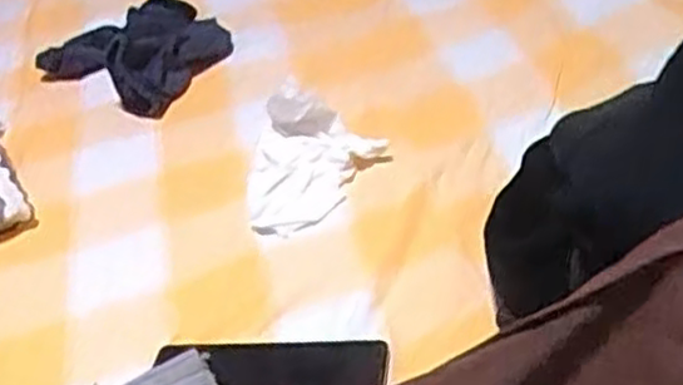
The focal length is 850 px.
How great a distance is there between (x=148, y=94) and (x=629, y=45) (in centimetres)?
50.9

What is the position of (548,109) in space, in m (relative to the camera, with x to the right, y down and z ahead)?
(0.183, -0.073, 0.745)

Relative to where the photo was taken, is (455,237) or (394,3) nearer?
(455,237)

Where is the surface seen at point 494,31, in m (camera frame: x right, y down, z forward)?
(0.165, -0.173, 0.914)

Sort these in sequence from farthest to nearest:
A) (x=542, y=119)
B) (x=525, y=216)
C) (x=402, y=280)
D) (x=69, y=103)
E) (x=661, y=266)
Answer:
(x=69, y=103) > (x=542, y=119) > (x=402, y=280) > (x=525, y=216) > (x=661, y=266)

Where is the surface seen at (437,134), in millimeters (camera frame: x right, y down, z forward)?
(93, -55, 815)

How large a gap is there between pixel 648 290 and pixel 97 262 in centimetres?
51.4

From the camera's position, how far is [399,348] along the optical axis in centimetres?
61.8

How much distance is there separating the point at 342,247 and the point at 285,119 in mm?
178

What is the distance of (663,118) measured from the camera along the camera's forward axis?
1.438 ft

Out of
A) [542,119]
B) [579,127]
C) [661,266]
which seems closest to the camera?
[661,266]

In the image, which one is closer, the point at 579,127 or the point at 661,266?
the point at 661,266

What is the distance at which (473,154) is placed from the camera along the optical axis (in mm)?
777

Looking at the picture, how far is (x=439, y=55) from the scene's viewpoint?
89.5 cm

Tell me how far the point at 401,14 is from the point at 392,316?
502 millimetres

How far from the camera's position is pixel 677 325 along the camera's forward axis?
1.085 feet

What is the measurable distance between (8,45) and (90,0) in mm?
128

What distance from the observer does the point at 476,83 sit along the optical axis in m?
0.83

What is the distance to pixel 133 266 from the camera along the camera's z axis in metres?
0.73

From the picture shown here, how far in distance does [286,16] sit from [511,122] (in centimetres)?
46.2

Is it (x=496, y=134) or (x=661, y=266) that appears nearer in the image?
(x=661, y=266)

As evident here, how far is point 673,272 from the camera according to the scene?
333 millimetres

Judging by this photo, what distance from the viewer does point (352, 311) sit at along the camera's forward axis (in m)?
0.64
